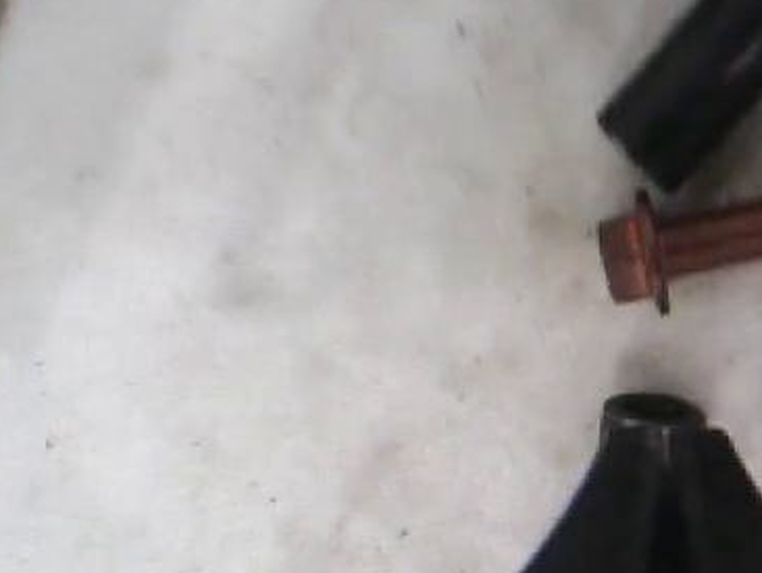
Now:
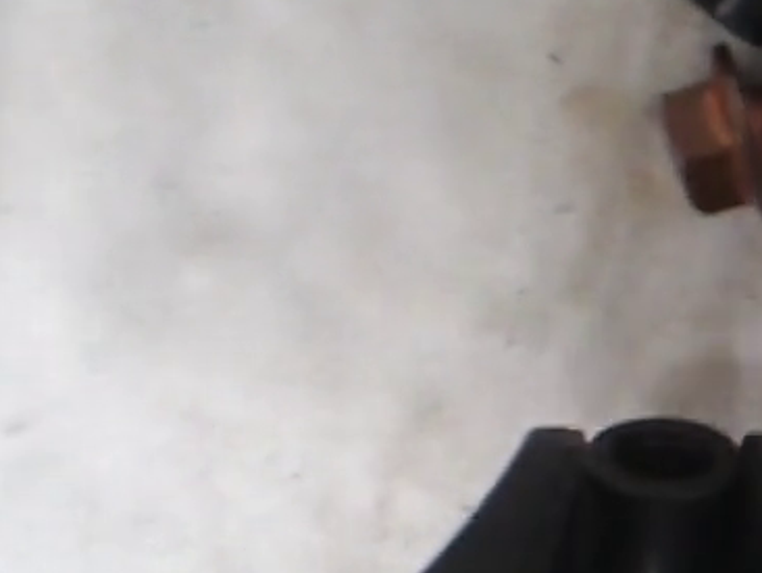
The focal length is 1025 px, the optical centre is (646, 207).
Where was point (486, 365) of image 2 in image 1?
[443, 414]
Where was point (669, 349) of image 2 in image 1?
[582, 410]
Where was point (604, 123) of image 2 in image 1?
[556, 239]
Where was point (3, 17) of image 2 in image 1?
[131, 122]
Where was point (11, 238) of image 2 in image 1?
[90, 286]
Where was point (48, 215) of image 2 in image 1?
[125, 270]
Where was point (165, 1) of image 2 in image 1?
[257, 124]
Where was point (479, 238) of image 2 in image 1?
[454, 315]
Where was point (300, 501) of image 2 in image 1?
[274, 519]
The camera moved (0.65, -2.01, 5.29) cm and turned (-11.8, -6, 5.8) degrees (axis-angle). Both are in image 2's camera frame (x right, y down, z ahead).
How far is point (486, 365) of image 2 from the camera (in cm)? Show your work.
Match in image 1: (443, 414)
Lens distortion: small
With the camera's turn undone = (443, 414) rotated by (11.8, 6, -5.8) degrees = (567, 212)
Shift in y = 212 - 365 = -153 px
Pixels from centre = 212 - 207 = 5 px
Depth = (focal length · move down - pixels from centre · move ahead) / shift = (1025 · (-2.01) - 5 · 5.29) / (-153) = (-2060.25 - 26.45) / (-153) = -2086.7 / (-153) = 13.6 cm
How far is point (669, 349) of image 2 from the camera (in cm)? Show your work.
Match in image 1: (582, 410)
Lens distortion: small
With the camera's turn undone = (582, 410) rotated by (11.8, 6, -5.8) degrees = (700, 196)
Shift in y = 196 - 349 = -153 px
Pixels from centre = 196 - 207 = -11 px
Depth = (focal length · move down - pixels from centre · move ahead) / shift = (1025 · (-2.01) - (-11) · 5.29) / (-153) = (-2060.25 - (-58.19)) / (-153) = -2002.06 / (-153) = 13.1 cm
